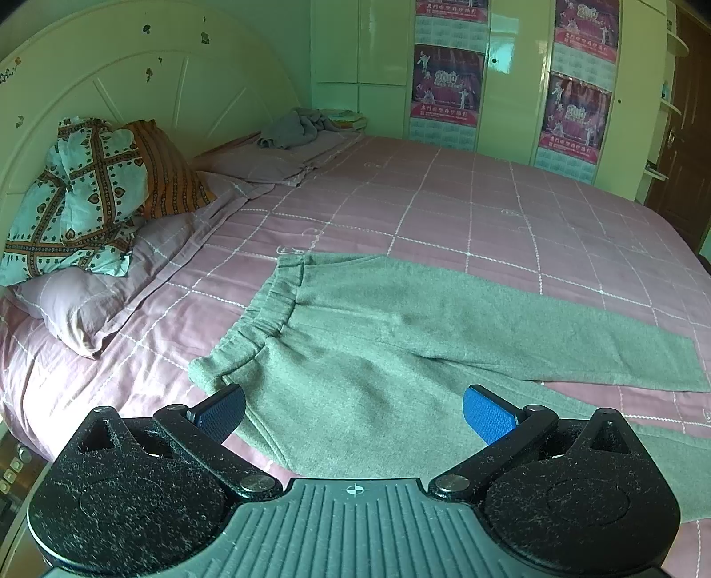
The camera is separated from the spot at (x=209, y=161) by 926 millimeters.
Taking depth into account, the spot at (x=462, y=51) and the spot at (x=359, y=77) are 606 millimeters apart.
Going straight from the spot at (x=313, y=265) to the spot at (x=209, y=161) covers 663 millimeters.
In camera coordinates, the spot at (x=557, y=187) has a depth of 980 millimeters.
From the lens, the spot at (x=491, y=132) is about 1543 millimeters away.
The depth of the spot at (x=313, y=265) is 574 millimeters.
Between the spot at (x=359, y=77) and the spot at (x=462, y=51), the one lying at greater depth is the spot at (x=359, y=77).
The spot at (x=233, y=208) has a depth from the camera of 756 millimeters.
